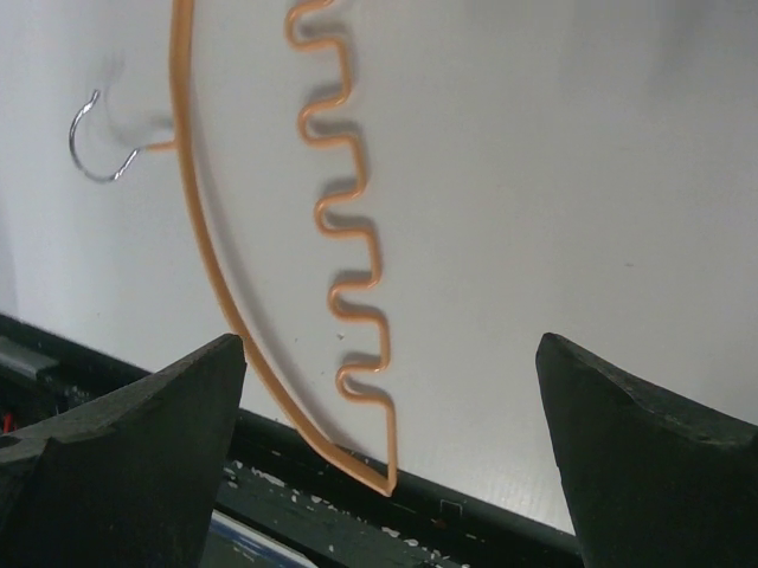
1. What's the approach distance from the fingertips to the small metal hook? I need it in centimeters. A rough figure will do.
About 20 cm.
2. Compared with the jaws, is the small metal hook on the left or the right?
Left.
